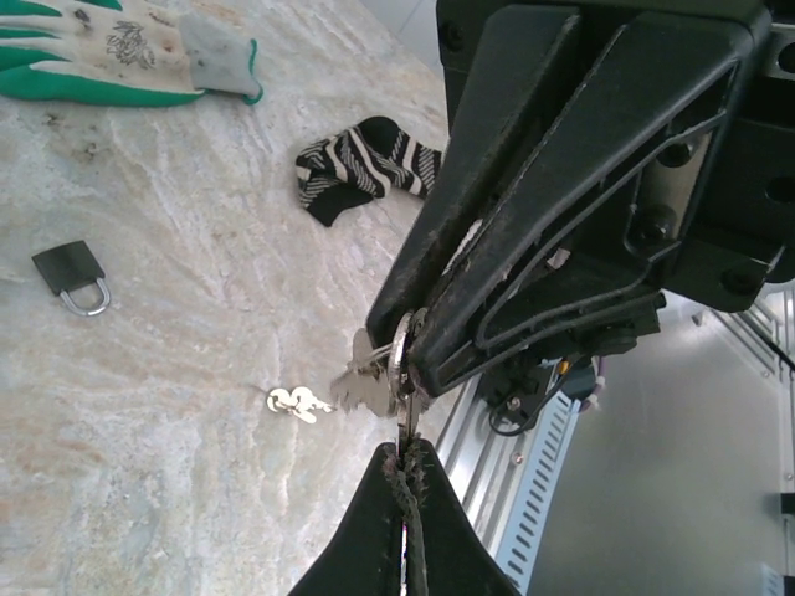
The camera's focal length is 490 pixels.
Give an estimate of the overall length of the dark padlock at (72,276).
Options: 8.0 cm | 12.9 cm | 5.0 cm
5.0 cm
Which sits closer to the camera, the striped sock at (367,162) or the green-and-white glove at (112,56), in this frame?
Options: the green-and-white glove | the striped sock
the green-and-white glove
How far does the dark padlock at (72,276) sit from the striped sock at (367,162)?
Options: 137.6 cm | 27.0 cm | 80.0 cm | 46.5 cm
27.0 cm
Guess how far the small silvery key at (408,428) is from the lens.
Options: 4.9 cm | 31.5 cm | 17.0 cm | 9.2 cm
9.2 cm
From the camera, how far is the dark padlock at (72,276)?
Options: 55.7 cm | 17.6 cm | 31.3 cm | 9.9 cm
31.3 cm
